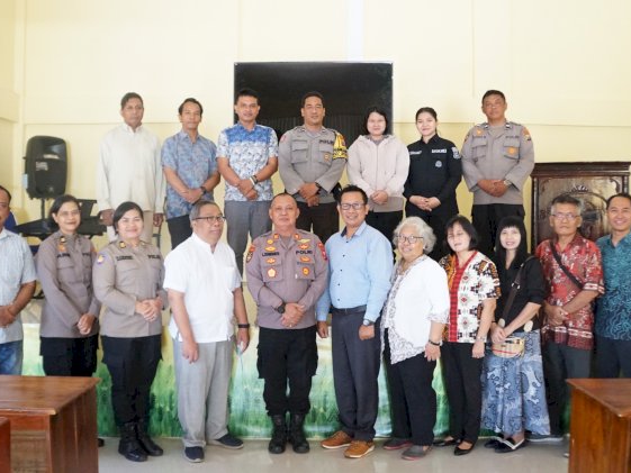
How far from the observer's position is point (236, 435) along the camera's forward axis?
398 cm

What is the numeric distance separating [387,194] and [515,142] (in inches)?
44.0

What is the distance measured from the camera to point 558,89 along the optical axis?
22.1ft

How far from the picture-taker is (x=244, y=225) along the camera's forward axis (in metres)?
4.40

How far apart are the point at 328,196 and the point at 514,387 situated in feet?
5.79

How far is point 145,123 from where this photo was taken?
22.1 ft

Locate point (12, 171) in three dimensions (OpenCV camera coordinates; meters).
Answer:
(-3.37, -0.73, 6.87)

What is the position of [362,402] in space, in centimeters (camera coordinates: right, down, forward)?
(28, 98, 359)

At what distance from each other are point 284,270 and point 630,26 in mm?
5510

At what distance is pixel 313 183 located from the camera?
14.0 feet

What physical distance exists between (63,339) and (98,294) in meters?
0.34

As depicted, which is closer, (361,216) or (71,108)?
(361,216)

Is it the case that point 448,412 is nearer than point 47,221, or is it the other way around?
point 448,412

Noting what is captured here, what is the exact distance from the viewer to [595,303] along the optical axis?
3636 mm

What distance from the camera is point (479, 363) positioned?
356 cm

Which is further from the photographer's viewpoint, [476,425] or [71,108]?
[71,108]

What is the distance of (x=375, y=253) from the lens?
3551 millimetres

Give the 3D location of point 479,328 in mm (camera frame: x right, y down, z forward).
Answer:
(941, 528, 3501)

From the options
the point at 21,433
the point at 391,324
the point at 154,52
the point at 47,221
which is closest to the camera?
the point at 21,433

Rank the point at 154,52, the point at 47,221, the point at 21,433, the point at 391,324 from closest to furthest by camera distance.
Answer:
1. the point at 21,433
2. the point at 391,324
3. the point at 47,221
4. the point at 154,52

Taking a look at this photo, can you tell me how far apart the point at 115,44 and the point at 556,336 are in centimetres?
548

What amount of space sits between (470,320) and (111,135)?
3.12m

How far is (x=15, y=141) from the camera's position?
6.87 meters
